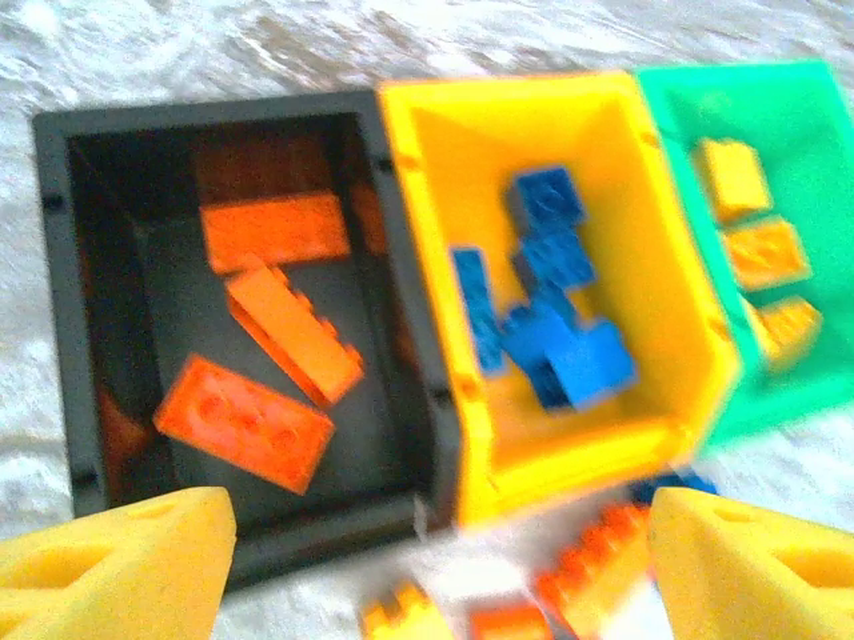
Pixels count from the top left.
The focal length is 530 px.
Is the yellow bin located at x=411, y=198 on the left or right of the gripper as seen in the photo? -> left
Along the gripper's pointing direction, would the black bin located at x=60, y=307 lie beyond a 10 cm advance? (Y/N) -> N
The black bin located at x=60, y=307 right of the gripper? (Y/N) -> N
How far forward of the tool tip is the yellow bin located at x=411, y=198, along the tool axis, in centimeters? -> about 12.9 cm
